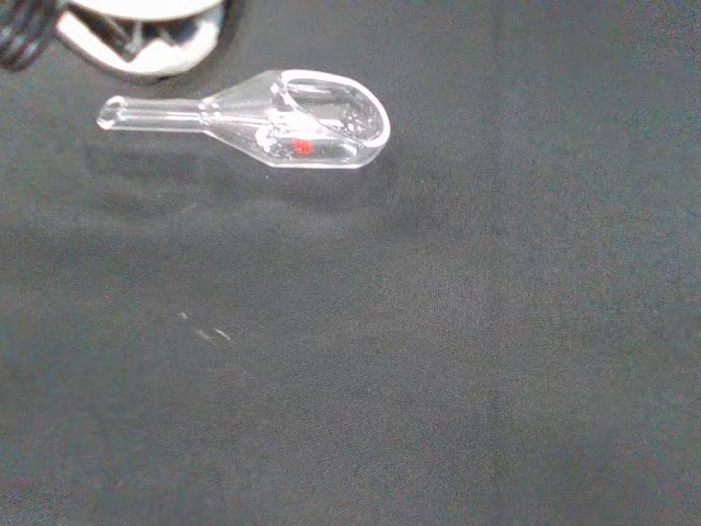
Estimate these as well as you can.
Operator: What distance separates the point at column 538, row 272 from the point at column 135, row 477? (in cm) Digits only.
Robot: 17
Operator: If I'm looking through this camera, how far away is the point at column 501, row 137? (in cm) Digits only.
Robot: 30
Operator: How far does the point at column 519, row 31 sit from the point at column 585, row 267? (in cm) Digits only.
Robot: 14
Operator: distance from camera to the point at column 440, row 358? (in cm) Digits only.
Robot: 24
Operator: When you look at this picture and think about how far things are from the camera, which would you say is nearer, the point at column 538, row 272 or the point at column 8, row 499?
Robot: point at column 8, row 499
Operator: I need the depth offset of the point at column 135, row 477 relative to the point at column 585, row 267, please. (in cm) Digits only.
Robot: -8
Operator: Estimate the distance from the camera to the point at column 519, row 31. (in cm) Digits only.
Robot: 34
